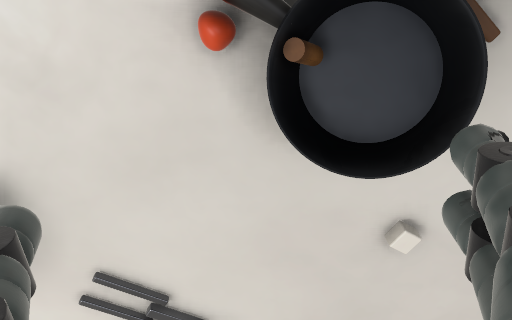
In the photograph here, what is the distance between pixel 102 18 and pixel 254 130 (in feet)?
0.42

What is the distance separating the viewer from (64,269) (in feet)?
1.18

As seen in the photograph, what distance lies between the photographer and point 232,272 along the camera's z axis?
376mm

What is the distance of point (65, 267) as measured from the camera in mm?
358

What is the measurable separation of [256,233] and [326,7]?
20.0cm

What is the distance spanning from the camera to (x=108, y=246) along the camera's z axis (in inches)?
13.70

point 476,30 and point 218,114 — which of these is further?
point 218,114

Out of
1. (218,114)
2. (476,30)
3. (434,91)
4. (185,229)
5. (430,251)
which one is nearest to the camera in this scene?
(476,30)

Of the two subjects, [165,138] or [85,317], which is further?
[85,317]

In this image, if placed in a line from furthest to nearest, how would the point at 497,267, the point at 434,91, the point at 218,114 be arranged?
the point at 218,114
the point at 434,91
the point at 497,267

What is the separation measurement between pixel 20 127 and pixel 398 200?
1.015ft

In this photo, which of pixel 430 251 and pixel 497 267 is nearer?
pixel 497 267

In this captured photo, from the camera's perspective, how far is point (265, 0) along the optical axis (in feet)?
0.73

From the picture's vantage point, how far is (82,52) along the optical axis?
0.848ft

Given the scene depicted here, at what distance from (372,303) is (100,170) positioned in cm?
30.6

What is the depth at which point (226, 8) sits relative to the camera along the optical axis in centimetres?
25.0

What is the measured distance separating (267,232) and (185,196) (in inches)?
3.25

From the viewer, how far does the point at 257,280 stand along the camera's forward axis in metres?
0.38

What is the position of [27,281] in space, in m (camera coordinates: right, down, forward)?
(-0.058, 0.031, 0.098)

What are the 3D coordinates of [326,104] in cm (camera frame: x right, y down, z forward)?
(4.9, -3.8, 26.9)

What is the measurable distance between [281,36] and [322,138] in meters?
0.07

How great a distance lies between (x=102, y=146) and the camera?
29.6 centimetres

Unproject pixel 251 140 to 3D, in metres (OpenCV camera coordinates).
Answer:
(-0.004, -0.015, 0.302)
